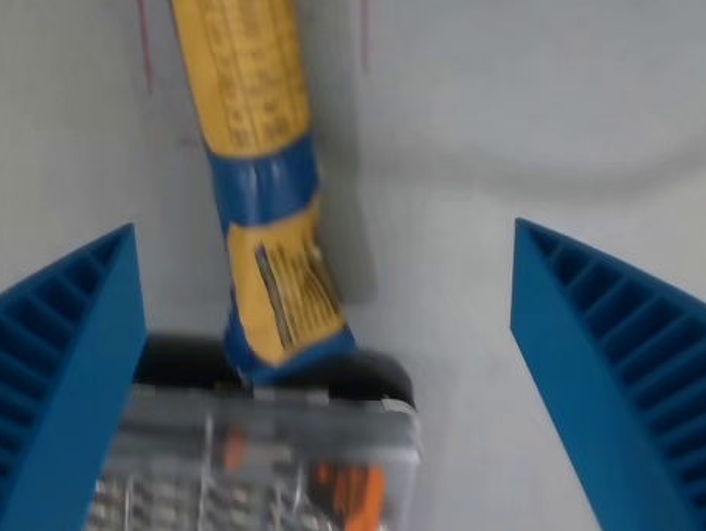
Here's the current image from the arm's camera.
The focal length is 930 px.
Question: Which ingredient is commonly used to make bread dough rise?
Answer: Yeast

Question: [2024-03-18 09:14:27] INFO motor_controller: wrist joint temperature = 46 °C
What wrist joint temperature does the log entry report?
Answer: The log entry reports a wrist joint temperature of 46 °C.

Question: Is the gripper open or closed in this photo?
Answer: It is open

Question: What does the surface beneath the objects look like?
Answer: A plain, pale grey surface

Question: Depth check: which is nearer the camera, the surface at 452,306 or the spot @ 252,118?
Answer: The spot @ 252,118.

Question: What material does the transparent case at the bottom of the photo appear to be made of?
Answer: Clear plastic

